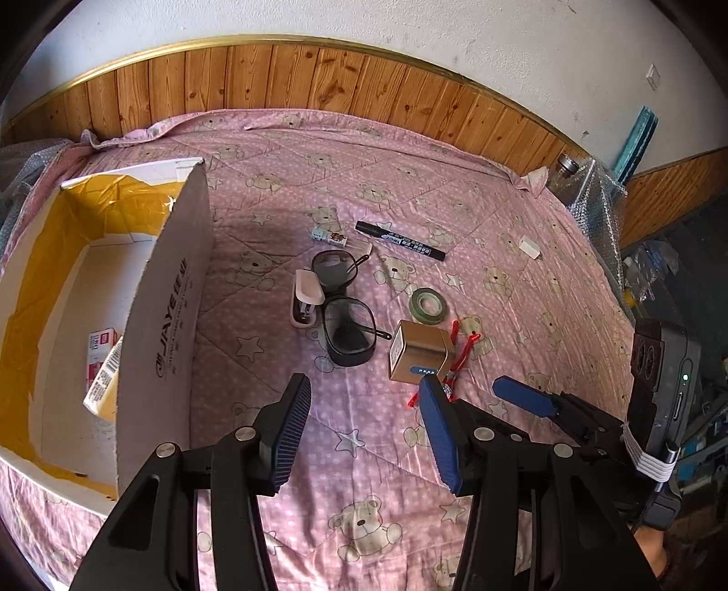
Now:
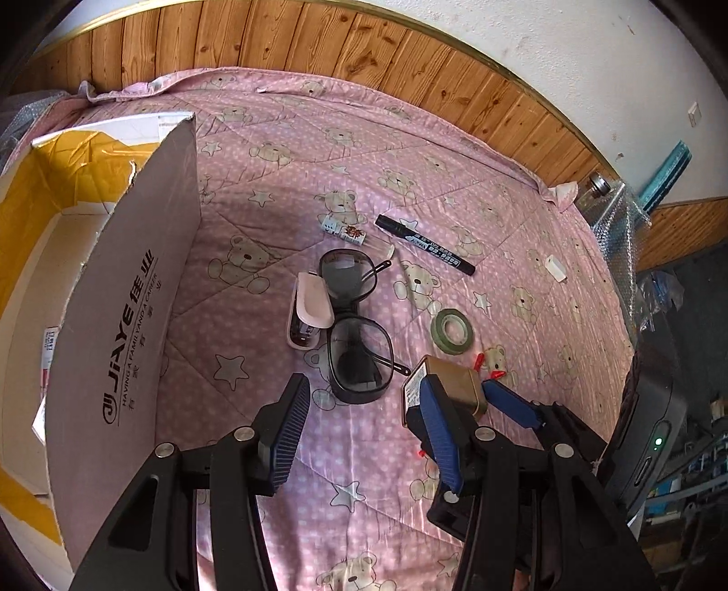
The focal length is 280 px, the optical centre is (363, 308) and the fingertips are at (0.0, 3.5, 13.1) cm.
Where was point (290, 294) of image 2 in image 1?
[291, 288]
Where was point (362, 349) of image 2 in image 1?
[352, 323]
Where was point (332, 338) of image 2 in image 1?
[327, 317]
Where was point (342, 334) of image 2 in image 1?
[334, 314]
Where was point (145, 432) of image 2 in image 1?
[183, 398]
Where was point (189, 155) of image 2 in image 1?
[204, 190]
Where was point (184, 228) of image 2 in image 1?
[204, 248]
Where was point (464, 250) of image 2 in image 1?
[435, 241]
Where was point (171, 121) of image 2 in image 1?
[186, 164]
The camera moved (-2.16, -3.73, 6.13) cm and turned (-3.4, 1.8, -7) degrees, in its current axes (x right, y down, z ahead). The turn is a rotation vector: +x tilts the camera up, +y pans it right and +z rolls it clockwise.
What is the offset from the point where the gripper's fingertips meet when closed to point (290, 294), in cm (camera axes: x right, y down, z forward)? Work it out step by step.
In image 1: (291, 288)
Lens distortion: small
With the camera's turn undone = (291, 288) rotated by (3.4, -1.8, 7) degrees = (285, 262)
Disparity in y = 262 - 294 = -32 px
Pixels from centre = 262 - 308 = -46 px
Depth = (focal length * move down - pixels from centre * move ahead) / disparity = (280 * (-3.73) - (-46) * 6.13) / (-32) = (-1044.4 - (-281.98)) / (-32) = -762.42 / (-32) = 23.8 cm
Right of the camera ~ -6.4 cm
Down from the camera ~ -1.2 cm
Offset = (right, down, depth) - fingertips = (-6.4, -1.2, 23.8) - (0.0, 3.5, 13.1) = (-6.4, -4.7, 10.7) cm
Is that point where the fingertips would close? no
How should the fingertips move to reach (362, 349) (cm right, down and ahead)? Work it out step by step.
In image 1: (352, 323)
Lens distortion: small
With the camera's turn undone = (352, 323) rotated by (3.4, -1.8, 7) degrees = (342, 304)
Disparity in y = 304 - 349 = -45 px
Pixels from centre = 304 - 308 = -4 px
Depth = (focal length * move down - pixels from centre * move ahead) / disparity = (280 * (-3.73) - (-4) * 6.13) / (-45) = (-1044.4 - (-24.52)) / (-45) = -1019.88 / (-45) = 22.7 cm
Right of the camera = (x - centre x) * depth / focal length = (362 - 363) * 22.7 / 280 = -0.1 cm
Down from the camera = (y - centre y) * depth / focal length = (349 - 308) * 22.7 / 280 = 3.3 cm
Offset = (right, down, depth) - fingertips = (-0.1, 3.3, 22.7) - (0.0, 3.5, 13.1) = (-0.1, -0.2, 9.6) cm
Is that point where the fingertips would close? no
